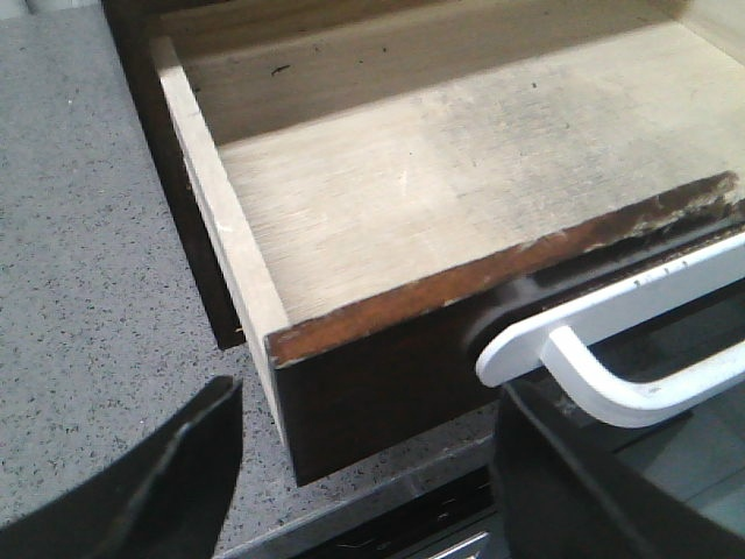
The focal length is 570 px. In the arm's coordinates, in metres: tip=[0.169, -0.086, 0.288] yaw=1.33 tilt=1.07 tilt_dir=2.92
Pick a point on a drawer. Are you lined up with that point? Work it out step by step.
Drawer: at (384, 373)
Where the gripper would land if lowered vertically: (372, 535)
Error right in the image ≈ 0.003 m
Error up in the image ≈ 0.024 m
Image right, in the arm's axes = (cos(yaw), sin(yaw)) = (cos(1.33), sin(1.33)) = (0.238, 0.971)
Image up, in the arm's axes = (-sin(yaw), cos(yaw)) = (-0.971, 0.238)
Move = error right * image right + error up * image up = 0.003 * (0.238, 0.971) + 0.024 * (-0.971, 0.238) = (-0.023, 0.009) m
Target = tip + move = (0.169, -0.086) + (-0.023, 0.009) = (0.146, -0.077) m
Length of the move = sqrt((-0.023)^2 + 0.009^2) = 0.025 m
Lined up (within 0.02 m)? 0.025 >= 0.02, so no
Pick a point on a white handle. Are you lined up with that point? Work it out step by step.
White handle: at (637, 400)
Where the gripper would land if lowered vertically: (372, 535)
Error right in the image ≈ 0.068 m
Error up in the image ≈ 0.019 m
Image right, in the arm's axes = (cos(yaw), sin(yaw)) = (cos(1.33), sin(1.33)) = (0.238, 0.971)
Image up, in the arm's axes = (-sin(yaw), cos(yaw)) = (-0.971, 0.238)
Move = error right * image right + error up * image up = 0.068 * (0.238, 0.971) + 0.019 * (-0.971, 0.238) = (-0.002, 0.071) m
Target = tip + move = (0.169, -0.086) + (-0.002, 0.071) = (0.167, -0.015) m
Length of the move = sqrt((-0.002)^2 + 0.071^2) = 0.071 m
Lined up (within 0.02 m)? 0.071 >= 0.02, so no
